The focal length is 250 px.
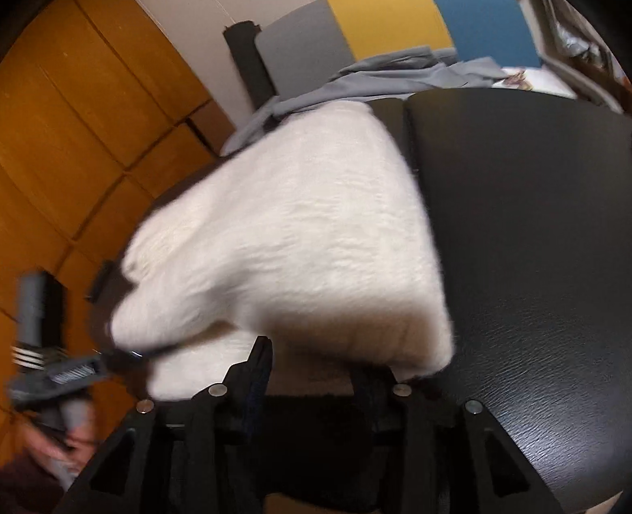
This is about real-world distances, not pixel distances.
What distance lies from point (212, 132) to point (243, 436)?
1.572 meters

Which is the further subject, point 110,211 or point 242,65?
point 242,65

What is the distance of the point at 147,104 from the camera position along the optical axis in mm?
895

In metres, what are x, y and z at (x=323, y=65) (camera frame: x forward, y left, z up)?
(0.813, -0.035, 0.795)

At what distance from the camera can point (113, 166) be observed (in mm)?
790

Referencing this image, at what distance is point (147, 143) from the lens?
0.932 meters

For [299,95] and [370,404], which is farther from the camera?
[299,95]

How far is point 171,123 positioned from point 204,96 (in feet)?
1.055

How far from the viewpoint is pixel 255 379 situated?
0.083 metres

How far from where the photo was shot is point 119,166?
81.6 centimetres

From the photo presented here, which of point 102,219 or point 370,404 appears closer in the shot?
point 370,404

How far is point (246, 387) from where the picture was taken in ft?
0.254

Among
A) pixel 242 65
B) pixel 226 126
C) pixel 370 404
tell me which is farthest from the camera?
pixel 226 126

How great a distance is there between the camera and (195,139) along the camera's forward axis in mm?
1173

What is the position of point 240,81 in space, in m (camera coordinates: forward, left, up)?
(1.184, 0.441, 1.065)

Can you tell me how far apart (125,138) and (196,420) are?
130.1 centimetres

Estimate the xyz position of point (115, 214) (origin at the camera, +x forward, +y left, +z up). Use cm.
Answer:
(81.2, 86.2, 20.0)

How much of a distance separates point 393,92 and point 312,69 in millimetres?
467

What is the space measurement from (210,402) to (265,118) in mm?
1011

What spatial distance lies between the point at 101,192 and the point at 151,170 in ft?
0.937

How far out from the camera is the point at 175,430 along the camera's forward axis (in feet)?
0.188

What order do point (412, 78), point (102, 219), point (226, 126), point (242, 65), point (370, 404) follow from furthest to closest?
1. point (226, 126)
2. point (242, 65)
3. point (102, 219)
4. point (412, 78)
5. point (370, 404)

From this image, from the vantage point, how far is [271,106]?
2.922ft
